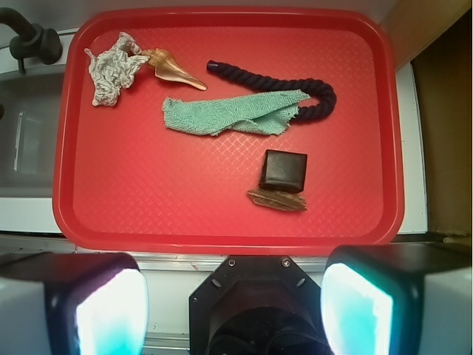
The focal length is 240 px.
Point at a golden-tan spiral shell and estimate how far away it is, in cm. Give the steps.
Position in the image: (174, 70)
Edge pixels: (164, 80), (178, 64)
Span in the image = √((178 − 164)² + (80 − 64)²) = 21 px
Physical span ≈ 2.7 cm
Distance = focal length × physical span ÷ span in the image = 240 × 2.7 ÷ 21 = 30.9 cm
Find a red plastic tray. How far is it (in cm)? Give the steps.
Position in the image: (221, 214)
Edge pixels: (59, 125), (399, 135)
Span in the image = √((399 − 59)² + (135 − 125)²) = 340 px
Physical span ≈ 43.4 cm
Distance = focal length × physical span ÷ span in the image = 240 × 43.4 ÷ 340 = 30.6 cm
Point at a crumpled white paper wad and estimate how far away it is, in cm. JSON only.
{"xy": [111, 69], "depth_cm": 30.7}
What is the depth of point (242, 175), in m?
0.31
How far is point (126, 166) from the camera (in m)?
0.31
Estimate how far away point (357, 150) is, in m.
0.31
